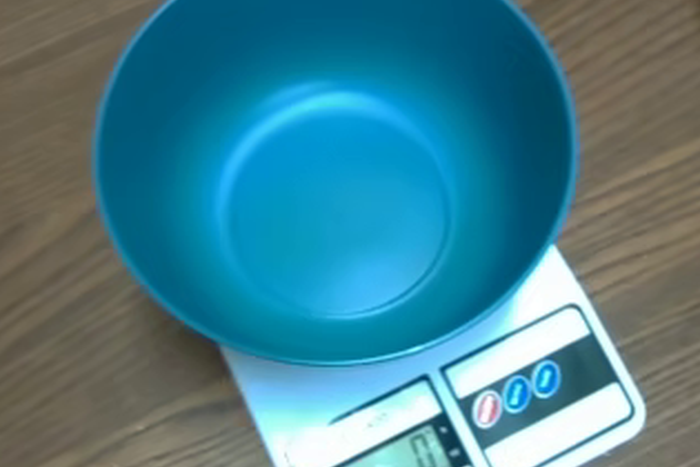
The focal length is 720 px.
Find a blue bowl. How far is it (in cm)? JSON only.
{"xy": [341, 150], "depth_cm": 32.1}
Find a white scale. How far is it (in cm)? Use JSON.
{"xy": [414, 439], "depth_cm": 30.1}
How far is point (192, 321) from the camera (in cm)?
23.3
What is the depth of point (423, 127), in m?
0.32
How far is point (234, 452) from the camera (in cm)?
31.7
